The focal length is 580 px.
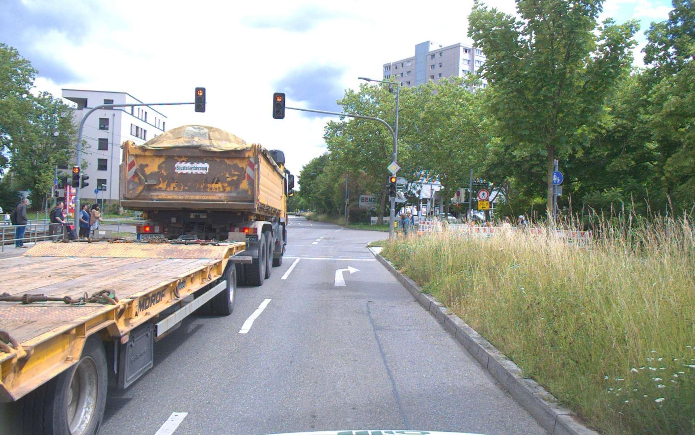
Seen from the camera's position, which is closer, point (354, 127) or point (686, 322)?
point (686, 322)

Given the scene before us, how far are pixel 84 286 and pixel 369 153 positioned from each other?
59516 mm

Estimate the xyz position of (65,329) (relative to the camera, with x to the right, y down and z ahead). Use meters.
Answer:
(-1.47, 0.56, 2.99)

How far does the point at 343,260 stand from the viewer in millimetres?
19926

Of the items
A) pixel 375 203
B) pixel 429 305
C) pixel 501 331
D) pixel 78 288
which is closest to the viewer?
pixel 78 288

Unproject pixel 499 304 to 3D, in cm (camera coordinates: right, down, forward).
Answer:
(185, 109, 739)

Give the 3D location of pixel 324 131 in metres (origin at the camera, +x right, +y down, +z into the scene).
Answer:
(-2.97, -8.19, 61.04)

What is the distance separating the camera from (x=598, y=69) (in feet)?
39.0

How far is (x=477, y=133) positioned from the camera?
167 feet

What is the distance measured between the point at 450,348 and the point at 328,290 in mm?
5395

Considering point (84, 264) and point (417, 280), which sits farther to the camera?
point (417, 280)

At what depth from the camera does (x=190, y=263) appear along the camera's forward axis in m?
6.75

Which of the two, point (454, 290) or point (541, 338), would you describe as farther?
point (454, 290)

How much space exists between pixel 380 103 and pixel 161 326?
189ft

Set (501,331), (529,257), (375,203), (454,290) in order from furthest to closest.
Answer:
1. (375,203)
2. (454,290)
3. (529,257)
4. (501,331)

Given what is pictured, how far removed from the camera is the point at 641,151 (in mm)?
27794

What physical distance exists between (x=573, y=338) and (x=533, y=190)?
32.6 meters

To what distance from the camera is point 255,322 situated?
824 centimetres

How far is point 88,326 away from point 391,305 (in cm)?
724

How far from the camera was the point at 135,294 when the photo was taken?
422cm

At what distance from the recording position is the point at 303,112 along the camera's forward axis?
81.4 ft

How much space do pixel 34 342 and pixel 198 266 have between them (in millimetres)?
3633

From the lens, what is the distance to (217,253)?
7596 millimetres
